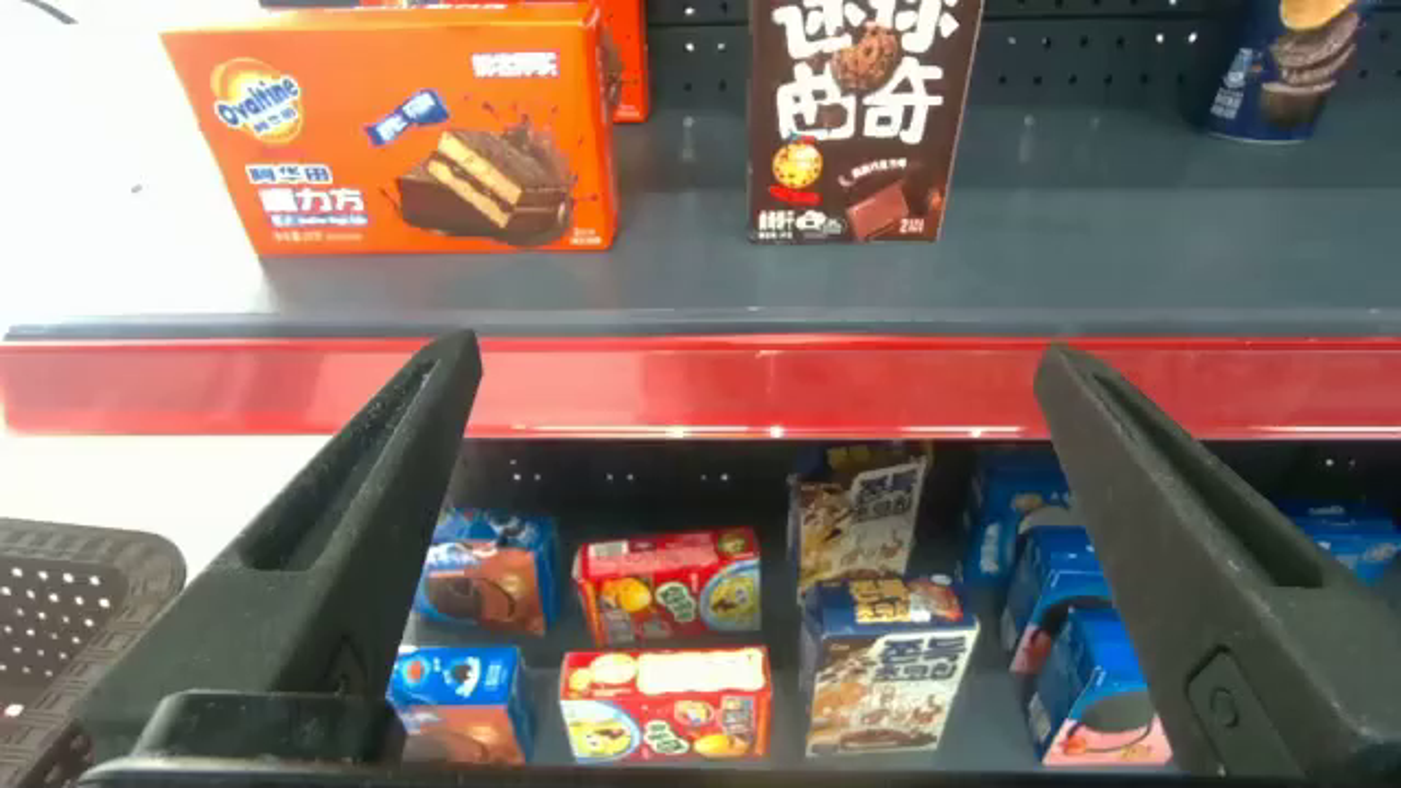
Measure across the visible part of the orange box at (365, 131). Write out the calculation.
Actual span ≈ 17.2 cm
Opposite edges: (207, 136), (610, 124)
Apparent span = √((610 − 207)² + (136 − 124)²) = 403 px
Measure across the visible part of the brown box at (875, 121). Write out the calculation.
Actual span ≈ 9.0 cm
Opposite edges: (749, 121), (959, 121)
Apparent span = 959 − 749 = 210 px
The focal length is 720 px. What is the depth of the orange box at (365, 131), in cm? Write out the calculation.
Distance from the camera = focal length × actual span / apparent span = 720 × 17.2 / 403 = 30.7 cm
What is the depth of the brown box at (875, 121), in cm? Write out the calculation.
Distance from the camera = focal length × actual span / apparent span = 720 × 9.0 / 210 = 30.9 cm
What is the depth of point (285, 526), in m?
0.085
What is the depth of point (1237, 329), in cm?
28.7
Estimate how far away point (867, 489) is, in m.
0.550
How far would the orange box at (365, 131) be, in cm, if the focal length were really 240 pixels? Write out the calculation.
Distance from the camera = focal length × actual span / apparent span = 240 × 17.2 / 403 = 10.2 cm
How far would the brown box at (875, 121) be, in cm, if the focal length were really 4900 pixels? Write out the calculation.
Distance from the camera = focal length × actual span / apparent span = 4900 × 9.0 / 210 = 210.0 cm
